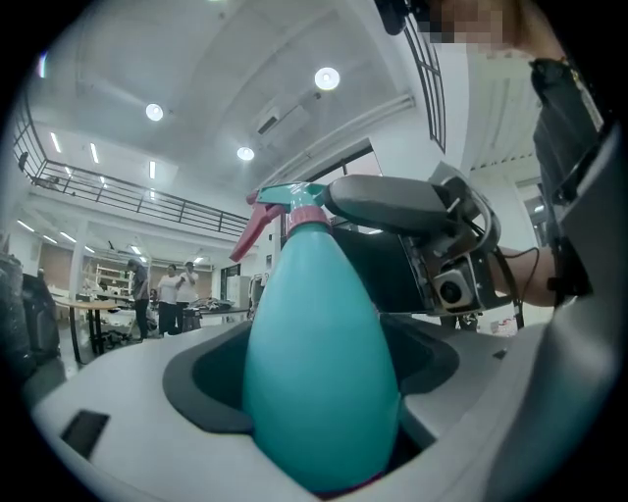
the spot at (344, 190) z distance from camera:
8.7 cm
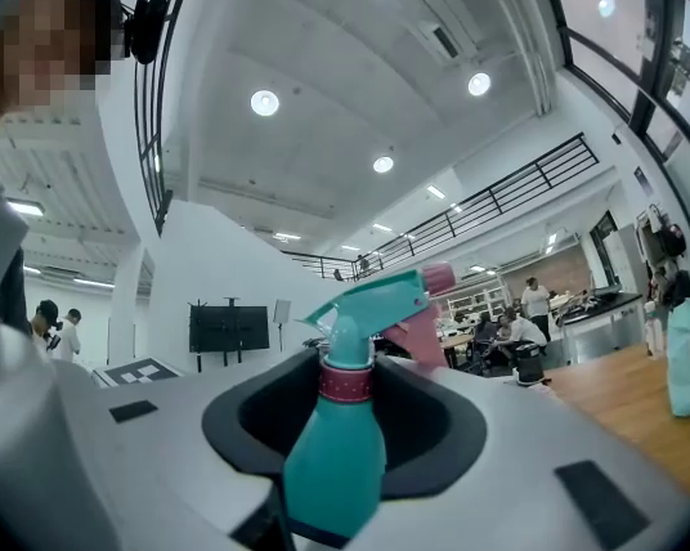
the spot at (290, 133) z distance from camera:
363.6 cm
